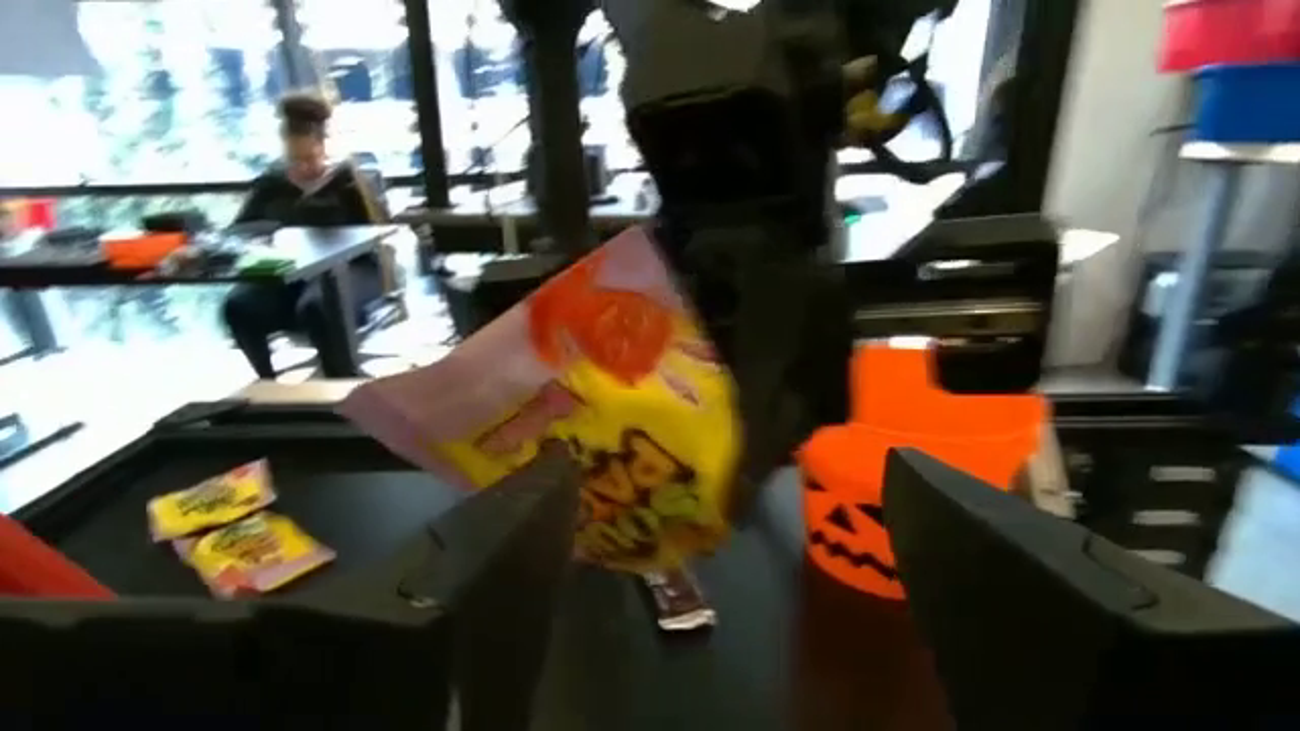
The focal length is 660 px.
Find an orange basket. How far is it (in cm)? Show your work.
Pixel: (137, 252)
Opposite edges: (104, 251), (171, 251)
Apparent span = 171 - 104 = 67 px
Actual span ≈ 17.0 cm
Depth = focal length · actual span / apparent span = 660 · 17.0 / 67 = 167.5 cm
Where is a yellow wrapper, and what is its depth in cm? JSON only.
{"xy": [254, 555], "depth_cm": 42.2}
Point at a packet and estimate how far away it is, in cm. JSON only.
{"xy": [187, 510], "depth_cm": 47.4}
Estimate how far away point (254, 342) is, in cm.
233.3
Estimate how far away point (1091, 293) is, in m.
2.91
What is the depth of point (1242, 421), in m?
0.56
